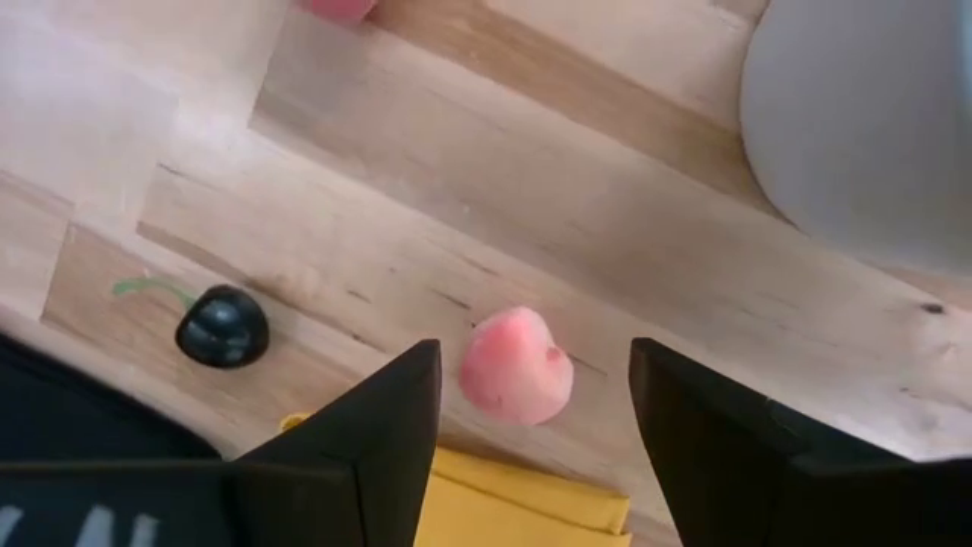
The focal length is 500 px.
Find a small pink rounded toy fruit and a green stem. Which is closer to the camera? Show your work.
Small pink rounded toy fruit: at (517, 365), depth ≈ 13.5 cm
Green stem: at (146, 283), depth ≈ 16.0 cm
Compare the depths: 13.5 < 16.0
Closer: small pink rounded toy fruit
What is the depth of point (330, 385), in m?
0.162
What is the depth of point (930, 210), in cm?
8.5
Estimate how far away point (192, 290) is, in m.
0.159
